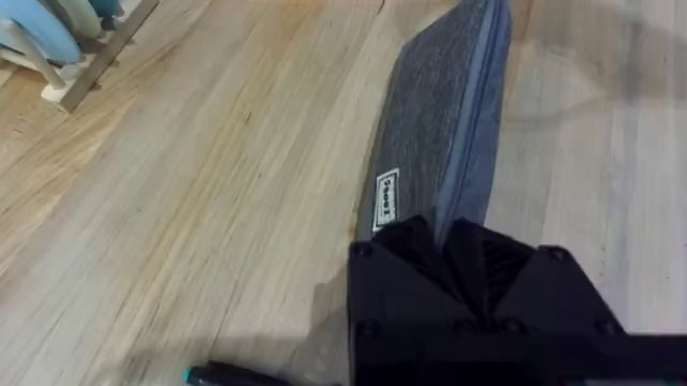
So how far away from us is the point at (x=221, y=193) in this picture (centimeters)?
Depth: 27 cm.
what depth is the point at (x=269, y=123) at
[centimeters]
I'd estimate 30 cm.
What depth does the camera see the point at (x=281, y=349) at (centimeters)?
It's 24 cm away.
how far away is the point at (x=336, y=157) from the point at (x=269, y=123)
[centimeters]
I get 6 cm.
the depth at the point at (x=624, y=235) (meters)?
Looks like 0.30 m.
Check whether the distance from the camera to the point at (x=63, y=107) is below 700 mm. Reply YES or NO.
YES
